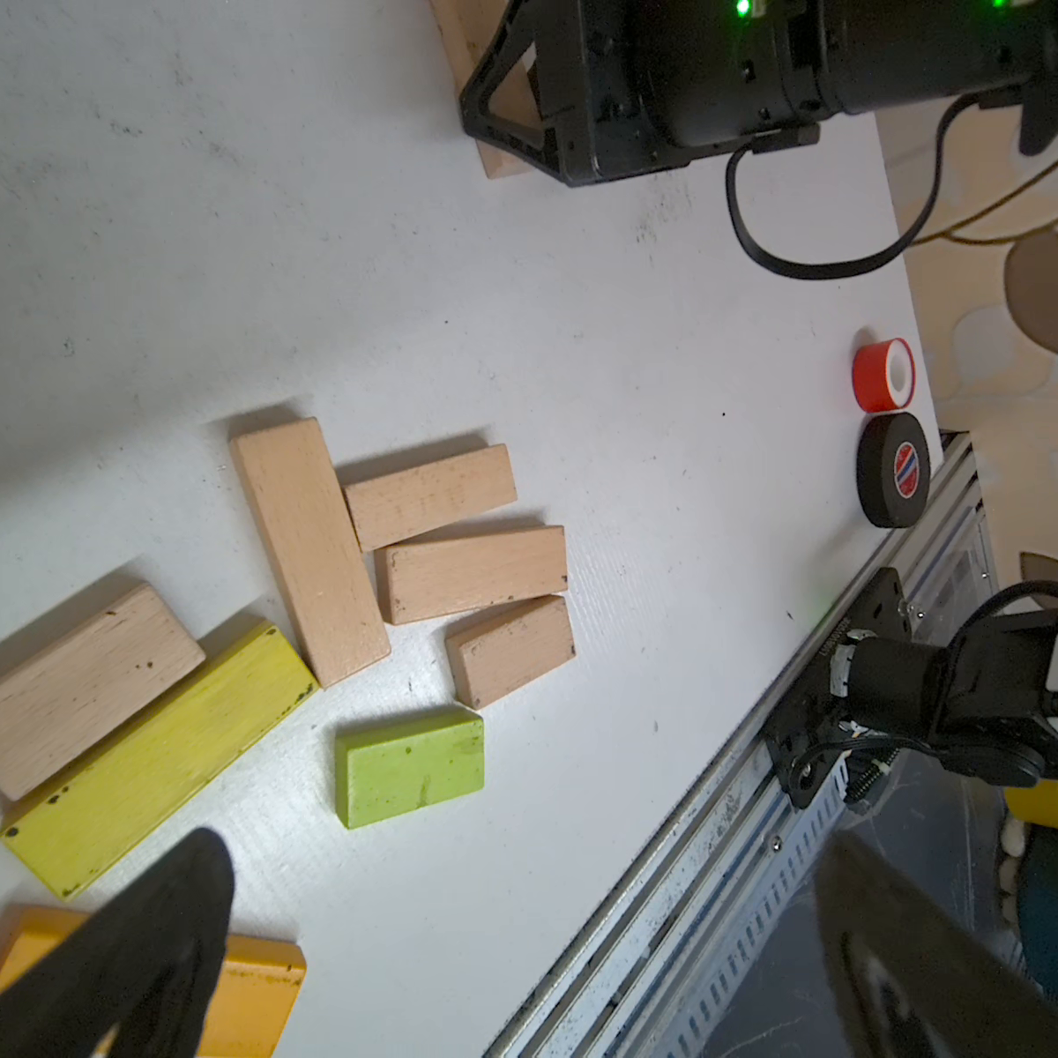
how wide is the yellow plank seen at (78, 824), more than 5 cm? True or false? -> false
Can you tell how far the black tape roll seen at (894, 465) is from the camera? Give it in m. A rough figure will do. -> around 0.46 m
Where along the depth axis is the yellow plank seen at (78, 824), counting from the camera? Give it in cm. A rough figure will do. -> around 17 cm
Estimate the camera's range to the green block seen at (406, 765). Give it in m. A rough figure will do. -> around 0.23 m
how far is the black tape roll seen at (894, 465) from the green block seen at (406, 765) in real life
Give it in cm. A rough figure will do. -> around 42 cm
